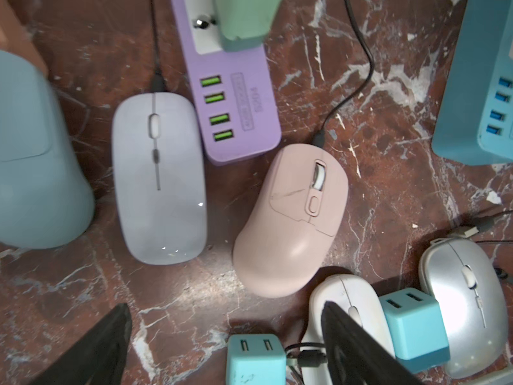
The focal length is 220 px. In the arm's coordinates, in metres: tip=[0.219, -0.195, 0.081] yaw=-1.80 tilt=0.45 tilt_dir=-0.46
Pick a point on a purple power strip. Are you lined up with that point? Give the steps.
Purple power strip: at (236, 109)
Going straight down, the gripper lands at: (215, 257)
Offset right in the picture: about 0.010 m
Offset up in the picture: about 0.096 m
Picture right, in the arm's axes = (cos(yaw), sin(yaw)) = (cos(-1.80), sin(-1.80)) = (-0.227, -0.974)
Picture up, in the arm's axes = (-sin(yaw), cos(yaw)) = (0.974, -0.227)
Move = offset right * picture right + offset up * picture up = 0.010 * (-0.227, -0.974) + 0.096 * (0.974, -0.227) = (0.091, -0.032) m
Target = tip + move = (0.219, -0.195) + (0.091, -0.032) = (0.310, -0.227) m
Length of the move = sqrt(0.091^2 + (-0.032)^2) = 0.096 m
Lined up (within 0.02 m)? 0.096 >= 0.02, so no
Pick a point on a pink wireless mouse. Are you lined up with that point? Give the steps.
Pink wireless mouse: at (289, 219)
Going straight down, the gripper lands at: (215, 257)
Offset right in the picture: about 0.045 m
Offset up in the picture: about 0.032 m
Picture right, in the arm's axes = (cos(yaw), sin(yaw)) = (cos(-1.80), sin(-1.80)) = (-0.227, -0.974)
Picture up, in the arm's axes = (-sin(yaw), cos(yaw)) = (0.974, -0.227)
Move = offset right * picture right + offset up * picture up = 0.045 * (-0.227, -0.974) + 0.032 * (0.974, -0.227) = (0.021, -0.051) m
Target = tip + move = (0.219, -0.195) + (0.021, -0.051) = (0.240, -0.246) m
Length of the move = sqrt(0.021^2 + (-0.051)^2) = 0.055 m
Lined up (within 0.02 m)? 0.055 >= 0.02, so no
